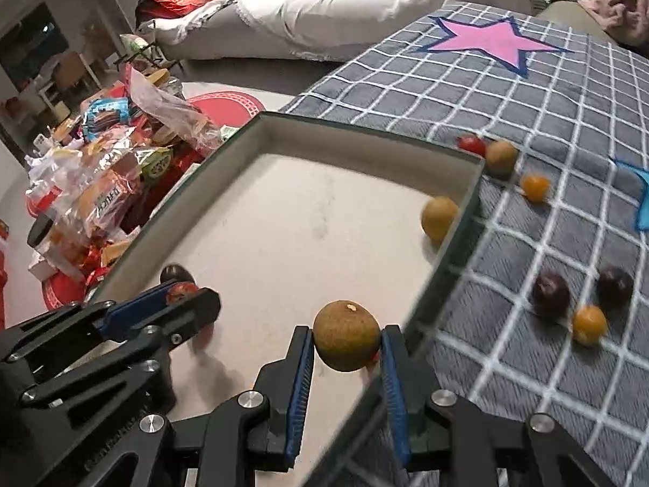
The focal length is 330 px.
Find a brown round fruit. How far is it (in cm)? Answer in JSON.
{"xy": [346, 336], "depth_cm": 11.1}
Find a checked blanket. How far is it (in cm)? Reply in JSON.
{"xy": [595, 113], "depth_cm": 24.8}
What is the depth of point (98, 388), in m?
0.081
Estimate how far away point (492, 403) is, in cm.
14.9
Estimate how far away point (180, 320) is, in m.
0.137
